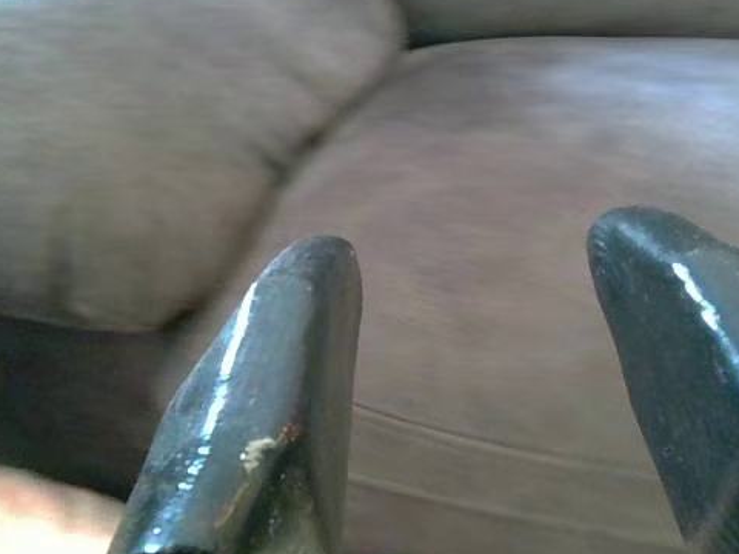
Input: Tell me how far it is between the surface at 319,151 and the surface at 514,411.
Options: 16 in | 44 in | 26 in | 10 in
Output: 10 in
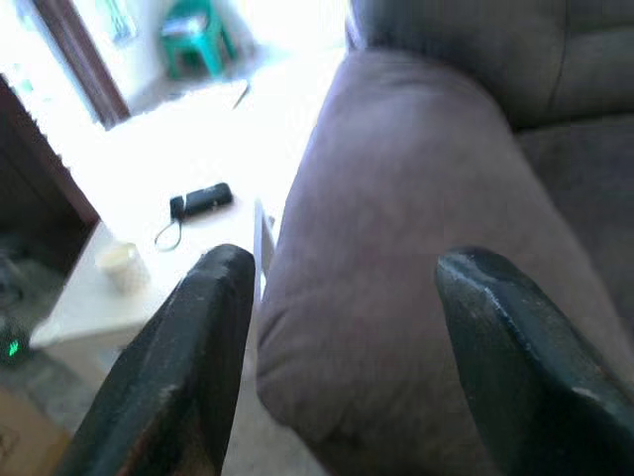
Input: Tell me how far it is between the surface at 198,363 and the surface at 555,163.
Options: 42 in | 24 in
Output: 24 in
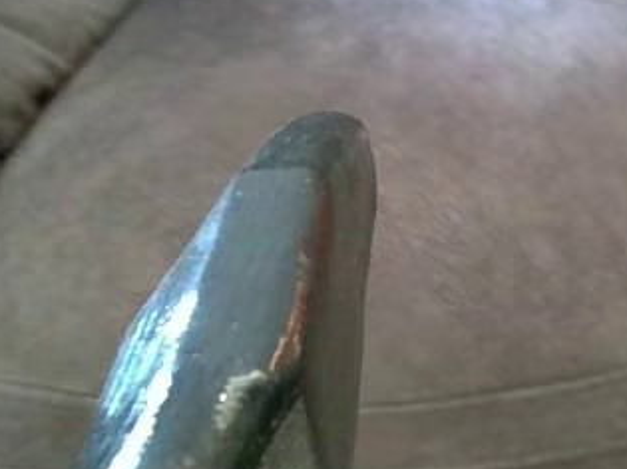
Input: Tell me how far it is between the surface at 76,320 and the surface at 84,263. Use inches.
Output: 1 in.
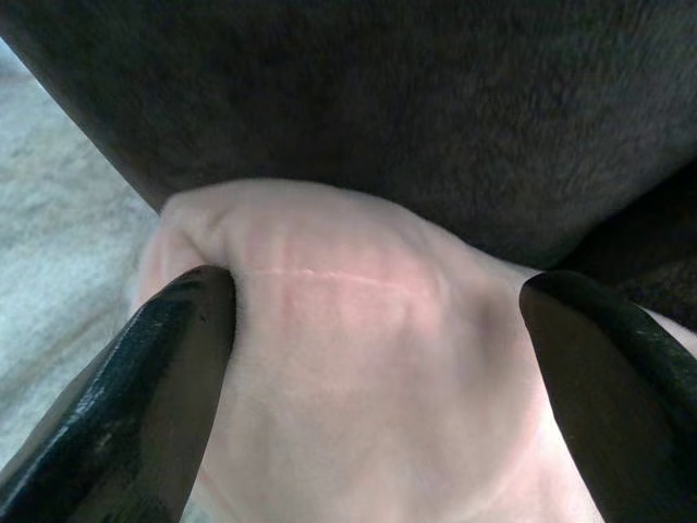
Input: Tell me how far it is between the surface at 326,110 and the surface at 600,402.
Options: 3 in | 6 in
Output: 3 in
